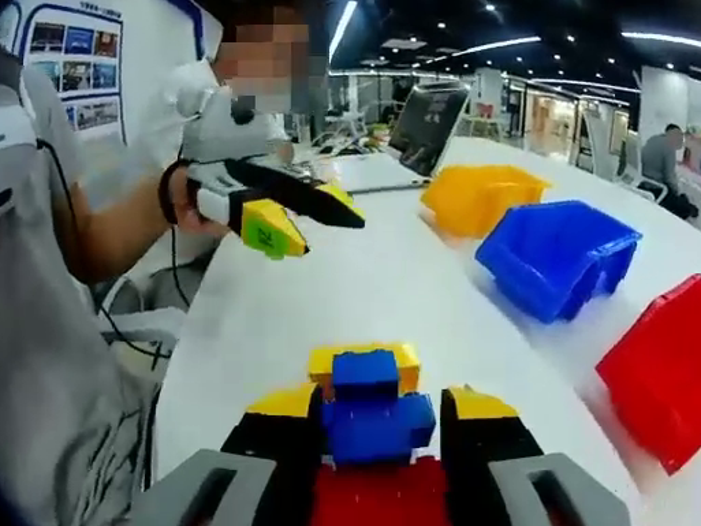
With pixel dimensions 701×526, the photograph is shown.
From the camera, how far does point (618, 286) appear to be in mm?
242

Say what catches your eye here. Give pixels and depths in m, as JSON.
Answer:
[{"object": "white table", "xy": [387, 293], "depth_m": 0.288}]

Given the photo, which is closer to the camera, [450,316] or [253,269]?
[450,316]

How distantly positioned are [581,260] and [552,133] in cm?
591.6

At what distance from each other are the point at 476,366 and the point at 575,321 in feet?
0.411

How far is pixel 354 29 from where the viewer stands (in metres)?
3.821

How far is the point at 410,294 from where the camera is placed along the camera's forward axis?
0.282 m

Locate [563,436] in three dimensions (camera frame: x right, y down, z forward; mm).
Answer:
(138, 120, 127)

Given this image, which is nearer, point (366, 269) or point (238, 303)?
point (238, 303)

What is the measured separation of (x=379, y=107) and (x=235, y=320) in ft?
19.116

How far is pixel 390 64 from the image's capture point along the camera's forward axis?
198.07 inches

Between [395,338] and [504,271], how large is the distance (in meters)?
0.122

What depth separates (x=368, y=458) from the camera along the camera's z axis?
8.7 centimetres

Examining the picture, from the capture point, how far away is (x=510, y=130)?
4.729 meters

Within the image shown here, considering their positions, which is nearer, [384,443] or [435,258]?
[384,443]

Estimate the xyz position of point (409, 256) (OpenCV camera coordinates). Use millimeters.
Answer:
(71, -8, 347)

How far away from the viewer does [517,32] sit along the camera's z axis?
2.890 meters

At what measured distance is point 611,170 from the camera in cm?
92.9
